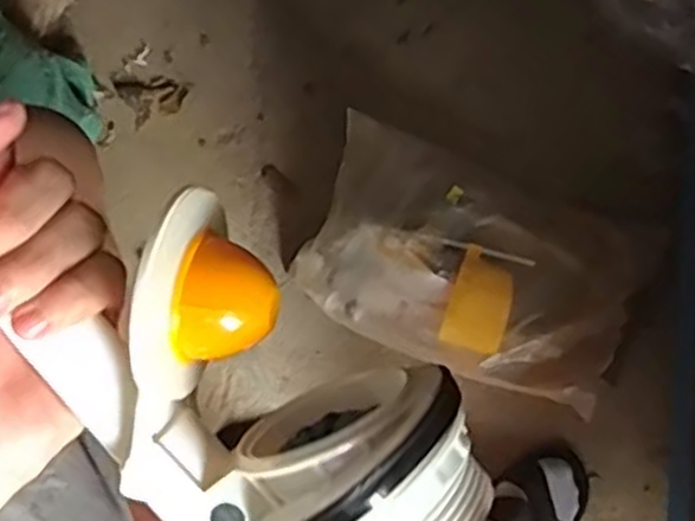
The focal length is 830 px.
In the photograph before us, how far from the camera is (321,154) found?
103.3 centimetres

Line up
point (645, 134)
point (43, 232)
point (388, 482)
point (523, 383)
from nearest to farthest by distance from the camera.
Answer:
1. point (388, 482)
2. point (43, 232)
3. point (523, 383)
4. point (645, 134)

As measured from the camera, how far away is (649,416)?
0.950 m

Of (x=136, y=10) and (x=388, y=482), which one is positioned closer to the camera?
(x=388, y=482)

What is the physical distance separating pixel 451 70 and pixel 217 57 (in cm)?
29.6

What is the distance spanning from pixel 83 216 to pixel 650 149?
0.861 m

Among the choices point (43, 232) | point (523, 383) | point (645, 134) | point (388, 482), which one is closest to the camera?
point (388, 482)

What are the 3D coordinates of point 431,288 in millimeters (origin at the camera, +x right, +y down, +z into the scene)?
(95, 31, 934)

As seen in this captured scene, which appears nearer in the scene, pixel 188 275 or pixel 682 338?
pixel 188 275

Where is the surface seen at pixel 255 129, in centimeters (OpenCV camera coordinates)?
(-11.4, -16.2, 103.8)

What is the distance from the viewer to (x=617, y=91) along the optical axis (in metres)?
1.019

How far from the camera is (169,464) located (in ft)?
0.903

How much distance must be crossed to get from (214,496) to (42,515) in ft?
0.735

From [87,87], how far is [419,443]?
2.738 ft

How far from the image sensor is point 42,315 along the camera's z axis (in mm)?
268

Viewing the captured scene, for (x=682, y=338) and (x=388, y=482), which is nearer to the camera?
(x=388, y=482)

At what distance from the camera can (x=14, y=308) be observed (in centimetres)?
26.8

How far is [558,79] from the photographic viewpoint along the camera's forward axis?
3.402ft

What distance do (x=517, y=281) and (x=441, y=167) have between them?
0.506ft

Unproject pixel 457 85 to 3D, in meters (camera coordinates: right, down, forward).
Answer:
(0.140, -0.223, 1.057)

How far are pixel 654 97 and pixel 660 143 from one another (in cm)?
5.7

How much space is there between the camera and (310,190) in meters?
1.026

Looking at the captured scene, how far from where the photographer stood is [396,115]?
41.63 inches
